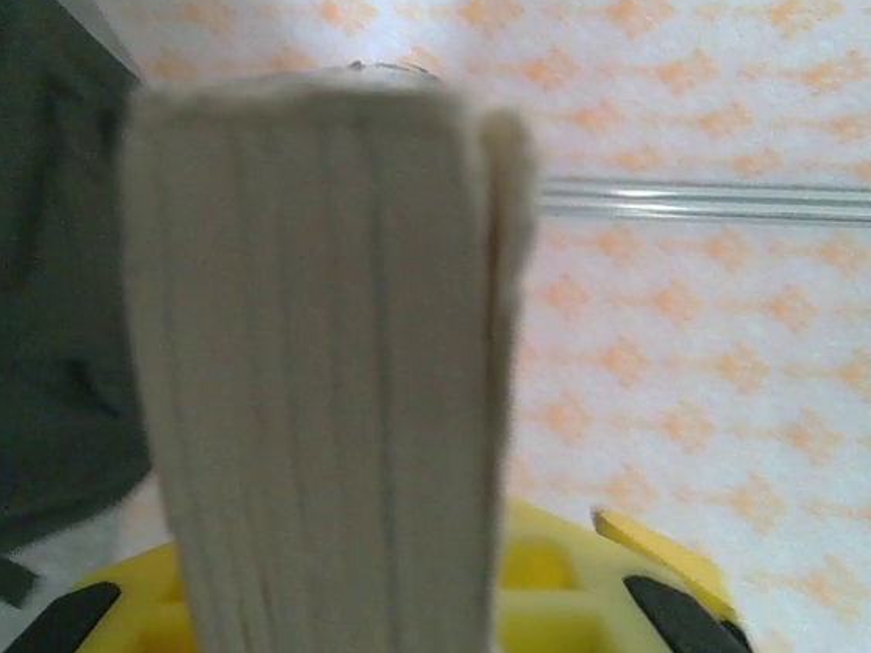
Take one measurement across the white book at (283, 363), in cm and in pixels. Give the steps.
Real size: about 2.9 cm
Endpoints: (136, 363), (508, 363)
Size in pixels = 508 - 136 = 372 px
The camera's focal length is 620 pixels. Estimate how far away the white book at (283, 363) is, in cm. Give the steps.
Distance from the camera = focal length * real size / size in pixels = 620 * 2.9 / 372 = 4.8 cm
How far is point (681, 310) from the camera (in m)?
0.698
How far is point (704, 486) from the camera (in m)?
0.633
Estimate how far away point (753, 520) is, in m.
0.617
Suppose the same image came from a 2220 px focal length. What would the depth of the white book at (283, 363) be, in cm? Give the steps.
Distance from the camera = focal length * real size / size in pixels = 2220 * 2.9 / 372 = 17.3 cm
